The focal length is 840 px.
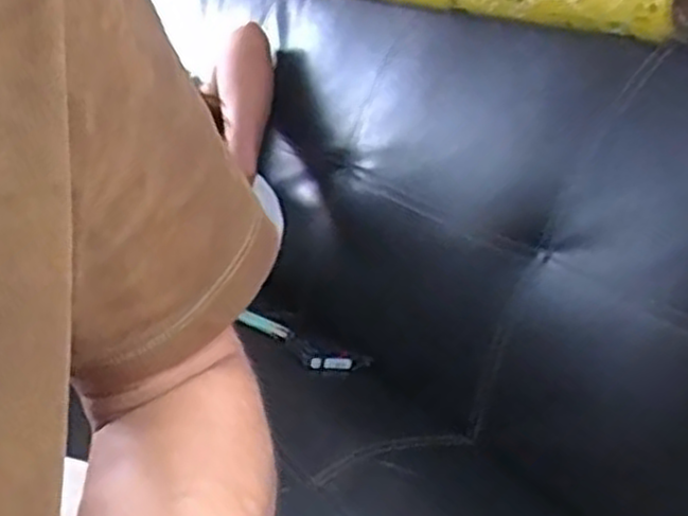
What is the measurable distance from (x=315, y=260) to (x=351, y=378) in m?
0.192

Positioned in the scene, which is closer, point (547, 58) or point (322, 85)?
point (547, 58)

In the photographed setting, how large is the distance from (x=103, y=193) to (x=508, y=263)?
0.731 meters

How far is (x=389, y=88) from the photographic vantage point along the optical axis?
1183 millimetres

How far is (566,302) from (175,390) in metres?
0.622

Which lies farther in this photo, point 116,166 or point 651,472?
point 651,472

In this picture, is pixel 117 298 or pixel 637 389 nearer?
pixel 117 298

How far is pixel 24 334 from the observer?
22.6 cm

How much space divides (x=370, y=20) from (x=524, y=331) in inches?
22.33

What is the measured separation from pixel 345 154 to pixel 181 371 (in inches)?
35.58

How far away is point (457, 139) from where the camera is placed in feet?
3.481

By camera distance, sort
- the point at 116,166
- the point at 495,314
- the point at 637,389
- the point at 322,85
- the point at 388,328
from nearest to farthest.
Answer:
the point at 116,166
the point at 637,389
the point at 495,314
the point at 388,328
the point at 322,85

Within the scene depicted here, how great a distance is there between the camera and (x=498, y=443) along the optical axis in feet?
3.137

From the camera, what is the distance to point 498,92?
103.8cm

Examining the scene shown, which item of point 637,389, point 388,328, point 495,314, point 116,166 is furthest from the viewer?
point 388,328

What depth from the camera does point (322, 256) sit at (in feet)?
3.867

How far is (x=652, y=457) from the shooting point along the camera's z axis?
0.828 meters

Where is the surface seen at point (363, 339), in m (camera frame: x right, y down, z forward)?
(0.023, 0.108, 1.100)

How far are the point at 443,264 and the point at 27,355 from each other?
0.834 meters

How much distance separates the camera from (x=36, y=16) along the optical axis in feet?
0.710

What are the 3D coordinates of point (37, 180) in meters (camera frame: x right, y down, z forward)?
(-0.083, -0.021, 0.221)

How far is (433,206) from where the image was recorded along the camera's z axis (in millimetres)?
1057

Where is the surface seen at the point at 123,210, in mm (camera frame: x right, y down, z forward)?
(-72, -15, 268)
